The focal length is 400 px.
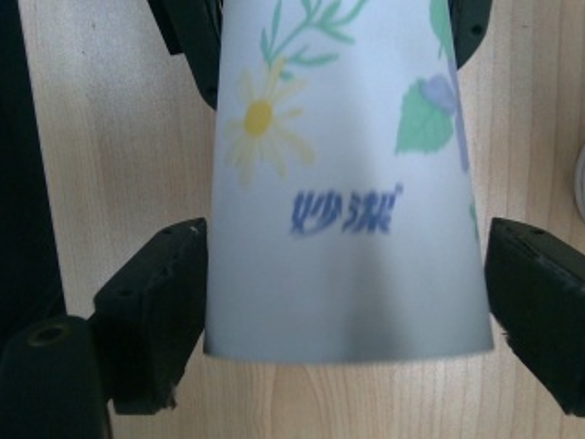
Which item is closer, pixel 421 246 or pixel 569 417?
pixel 421 246

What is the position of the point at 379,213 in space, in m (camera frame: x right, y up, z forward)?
(0.016, 0.001, 0.072)

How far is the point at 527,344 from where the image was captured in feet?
0.26

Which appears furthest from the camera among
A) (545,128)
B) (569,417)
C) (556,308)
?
(569,417)

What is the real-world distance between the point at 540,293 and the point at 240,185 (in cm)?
6.2

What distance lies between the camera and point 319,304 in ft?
0.23

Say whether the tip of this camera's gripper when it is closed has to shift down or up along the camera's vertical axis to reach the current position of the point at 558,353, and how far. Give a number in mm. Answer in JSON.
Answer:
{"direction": "down", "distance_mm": 19}

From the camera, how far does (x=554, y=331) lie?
7.1 cm

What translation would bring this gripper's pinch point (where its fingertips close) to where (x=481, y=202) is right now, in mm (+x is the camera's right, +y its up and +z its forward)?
(69, 14, 60)

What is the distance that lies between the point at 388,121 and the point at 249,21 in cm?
3.4

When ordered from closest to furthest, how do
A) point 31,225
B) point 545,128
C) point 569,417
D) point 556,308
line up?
point 556,308 < point 545,128 < point 569,417 < point 31,225

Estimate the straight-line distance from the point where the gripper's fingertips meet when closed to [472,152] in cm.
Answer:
9.2

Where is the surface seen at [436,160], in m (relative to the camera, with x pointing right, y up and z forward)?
(0.028, 0.011, 0.075)

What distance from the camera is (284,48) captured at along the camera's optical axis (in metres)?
0.07

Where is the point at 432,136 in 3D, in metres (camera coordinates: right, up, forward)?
(0.027, 0.016, 0.075)

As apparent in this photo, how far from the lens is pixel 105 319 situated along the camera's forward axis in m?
0.07

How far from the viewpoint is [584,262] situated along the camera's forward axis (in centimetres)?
7.3

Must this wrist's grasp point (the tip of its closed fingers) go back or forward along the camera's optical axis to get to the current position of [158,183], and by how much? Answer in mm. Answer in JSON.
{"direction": "forward", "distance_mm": 64}

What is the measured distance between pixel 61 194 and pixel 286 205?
145mm

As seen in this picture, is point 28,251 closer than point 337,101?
No

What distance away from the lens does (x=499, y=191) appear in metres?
0.17

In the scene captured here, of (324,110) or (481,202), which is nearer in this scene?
(324,110)

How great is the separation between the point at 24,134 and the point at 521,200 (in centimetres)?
25.2

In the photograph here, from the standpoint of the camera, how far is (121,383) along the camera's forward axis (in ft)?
0.23

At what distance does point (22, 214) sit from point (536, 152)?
0.861 ft

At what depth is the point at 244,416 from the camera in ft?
0.64

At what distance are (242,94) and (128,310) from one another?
0.148ft
